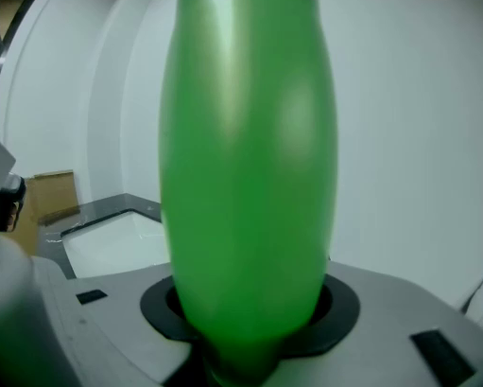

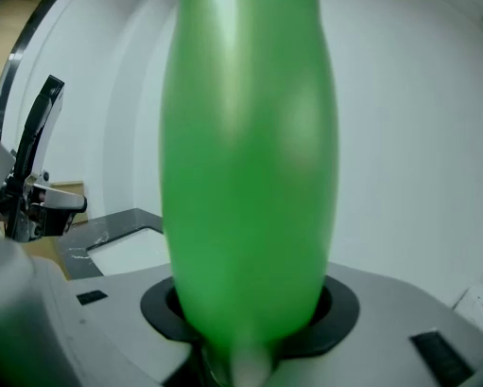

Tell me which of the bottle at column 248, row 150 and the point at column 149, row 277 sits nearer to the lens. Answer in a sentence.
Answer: Checking the bottle at column 248, row 150 against the point at column 149, row 277, the one with less depth is the bottle at column 248, row 150.
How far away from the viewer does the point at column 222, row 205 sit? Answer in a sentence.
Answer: The point at column 222, row 205 is at a depth of 1.6 inches.
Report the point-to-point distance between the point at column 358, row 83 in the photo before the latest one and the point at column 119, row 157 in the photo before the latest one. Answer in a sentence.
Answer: Measured point to point, the point at column 358, row 83 in the photo before the latest one and the point at column 119, row 157 in the photo before the latest one are 43.5 inches apart.
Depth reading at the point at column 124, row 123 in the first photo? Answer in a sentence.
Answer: Seen from the camera, the point at column 124, row 123 in the first photo lies at a depth of 24.0 inches.
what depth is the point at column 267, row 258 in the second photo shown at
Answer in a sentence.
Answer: From where the picture was taken, the point at column 267, row 258 in the second photo shown is about 1.7 inches away.
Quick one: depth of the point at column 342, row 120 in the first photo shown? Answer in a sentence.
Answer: From the lens, the point at column 342, row 120 in the first photo shown is about 11.6 inches away.
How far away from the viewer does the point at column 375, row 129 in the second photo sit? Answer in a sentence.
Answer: The estimated depth of the point at column 375, row 129 in the second photo from the camera is 13.4 inches.
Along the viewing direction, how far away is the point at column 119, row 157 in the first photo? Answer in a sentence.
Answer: The point at column 119, row 157 in the first photo lies at roughly 26.3 inches from the camera.
